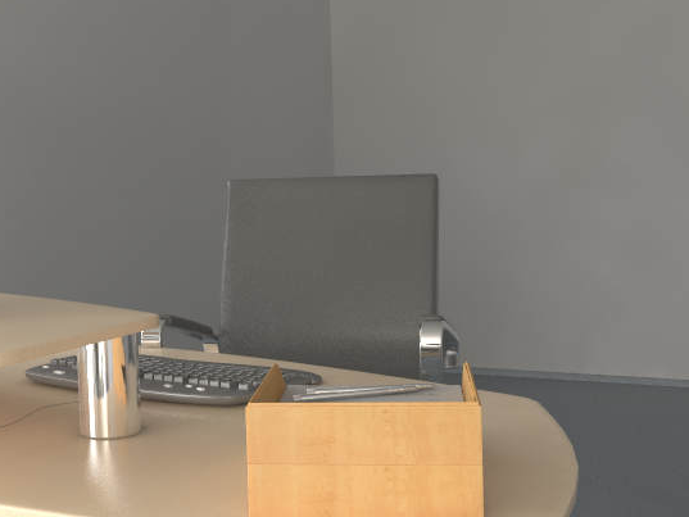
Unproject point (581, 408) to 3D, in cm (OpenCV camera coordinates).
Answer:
(100, 64, 494)

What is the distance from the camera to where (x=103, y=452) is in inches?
54.6

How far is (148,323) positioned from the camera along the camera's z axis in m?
1.43

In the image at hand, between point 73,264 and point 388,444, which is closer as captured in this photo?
point 388,444

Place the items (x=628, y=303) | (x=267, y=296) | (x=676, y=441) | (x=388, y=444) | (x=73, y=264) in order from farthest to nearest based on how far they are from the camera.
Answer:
(x=628, y=303)
(x=676, y=441)
(x=73, y=264)
(x=267, y=296)
(x=388, y=444)

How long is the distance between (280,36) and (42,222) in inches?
78.2

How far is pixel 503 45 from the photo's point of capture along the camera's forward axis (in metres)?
5.58

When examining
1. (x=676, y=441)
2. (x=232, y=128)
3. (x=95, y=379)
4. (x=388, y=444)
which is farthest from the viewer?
(x=232, y=128)

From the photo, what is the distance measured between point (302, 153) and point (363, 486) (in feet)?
15.1

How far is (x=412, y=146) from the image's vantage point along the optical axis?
582 centimetres

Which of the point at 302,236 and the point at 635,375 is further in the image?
the point at 635,375

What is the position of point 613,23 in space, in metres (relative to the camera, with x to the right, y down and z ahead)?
(1.24, -1.09, 5.37)

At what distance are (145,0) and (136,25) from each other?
12cm

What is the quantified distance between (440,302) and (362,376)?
13.1ft

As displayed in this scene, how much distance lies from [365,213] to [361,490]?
147 centimetres

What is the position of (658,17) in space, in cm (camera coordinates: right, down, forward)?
(142, -110, 528)

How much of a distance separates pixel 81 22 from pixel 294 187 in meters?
1.80

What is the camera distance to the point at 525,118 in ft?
18.3

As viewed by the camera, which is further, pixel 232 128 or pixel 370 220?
pixel 232 128

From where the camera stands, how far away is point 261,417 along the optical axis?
1.10 m

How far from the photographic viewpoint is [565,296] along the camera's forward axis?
557 centimetres

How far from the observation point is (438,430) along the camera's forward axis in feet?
3.59

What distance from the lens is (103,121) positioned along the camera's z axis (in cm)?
414
